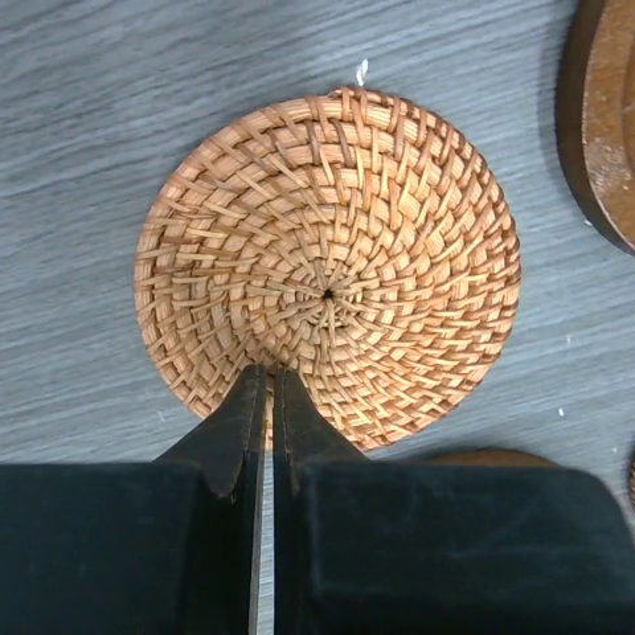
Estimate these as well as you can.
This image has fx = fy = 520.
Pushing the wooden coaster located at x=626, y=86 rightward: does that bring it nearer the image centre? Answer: no
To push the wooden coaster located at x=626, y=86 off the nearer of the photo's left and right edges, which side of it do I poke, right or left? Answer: left
